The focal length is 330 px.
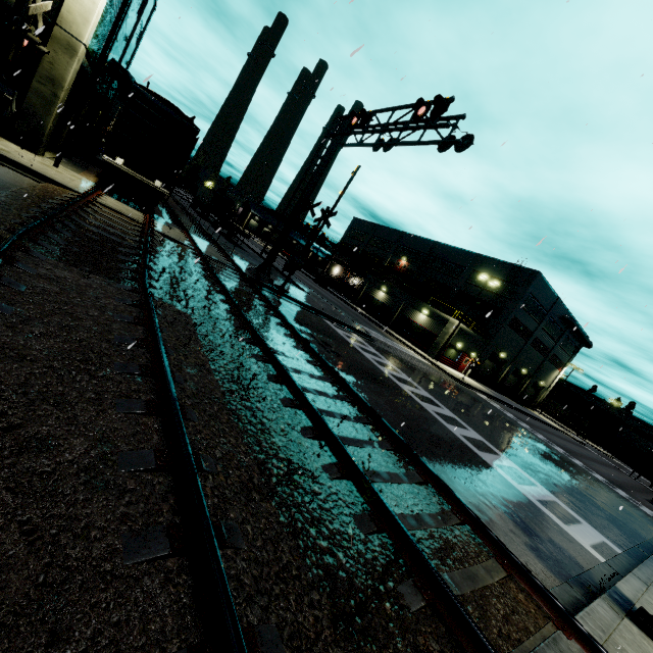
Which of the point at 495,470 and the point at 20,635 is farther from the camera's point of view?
the point at 495,470

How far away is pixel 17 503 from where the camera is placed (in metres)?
2.13

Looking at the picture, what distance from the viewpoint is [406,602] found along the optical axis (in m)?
3.12

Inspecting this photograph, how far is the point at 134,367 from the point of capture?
13.7 ft

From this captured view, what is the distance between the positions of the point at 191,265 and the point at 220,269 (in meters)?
2.31

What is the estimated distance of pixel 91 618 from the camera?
1812 millimetres

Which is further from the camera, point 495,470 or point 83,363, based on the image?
point 495,470

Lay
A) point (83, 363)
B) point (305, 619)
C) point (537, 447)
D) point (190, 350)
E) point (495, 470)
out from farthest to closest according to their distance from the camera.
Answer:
point (537, 447) > point (495, 470) > point (190, 350) > point (83, 363) > point (305, 619)

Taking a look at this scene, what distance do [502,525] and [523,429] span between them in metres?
21.8

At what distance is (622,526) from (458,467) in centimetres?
1004

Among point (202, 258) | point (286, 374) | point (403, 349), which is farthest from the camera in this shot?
point (403, 349)

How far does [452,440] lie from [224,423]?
27.4ft

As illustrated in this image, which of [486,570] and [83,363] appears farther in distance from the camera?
[486,570]

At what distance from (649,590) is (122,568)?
1036 centimetres

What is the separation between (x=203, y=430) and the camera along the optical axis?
12.7 feet

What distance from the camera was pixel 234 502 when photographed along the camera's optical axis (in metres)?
3.13

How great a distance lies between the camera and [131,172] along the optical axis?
14.9 metres

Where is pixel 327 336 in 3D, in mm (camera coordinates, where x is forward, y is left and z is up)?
(14703, -23, -436)

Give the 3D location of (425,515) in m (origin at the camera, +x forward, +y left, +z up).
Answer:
(4.80, -1.46, -2.78)

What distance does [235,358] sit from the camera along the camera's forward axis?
6371mm

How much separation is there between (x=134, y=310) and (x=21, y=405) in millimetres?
3263

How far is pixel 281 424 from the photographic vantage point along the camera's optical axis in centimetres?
493

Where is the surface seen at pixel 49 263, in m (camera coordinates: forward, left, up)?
(5.71, 4.85, 1.10)
